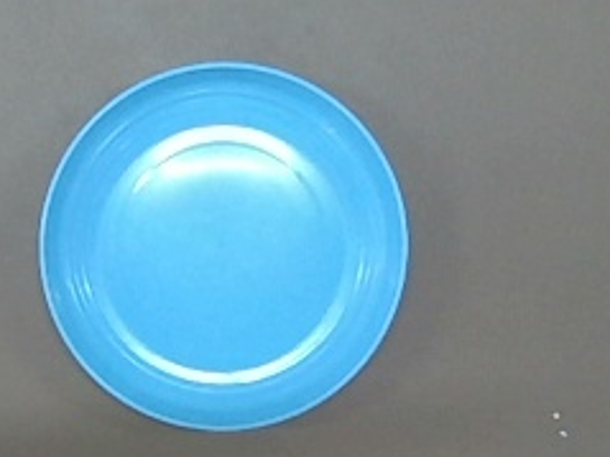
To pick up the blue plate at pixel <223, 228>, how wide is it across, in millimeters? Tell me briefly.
The blue plate at pixel <223, 228> is roughly 196 millimeters across.
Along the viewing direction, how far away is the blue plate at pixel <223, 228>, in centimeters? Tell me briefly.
The distance from the camera to the blue plate at pixel <223, 228> is 54.9 centimeters.
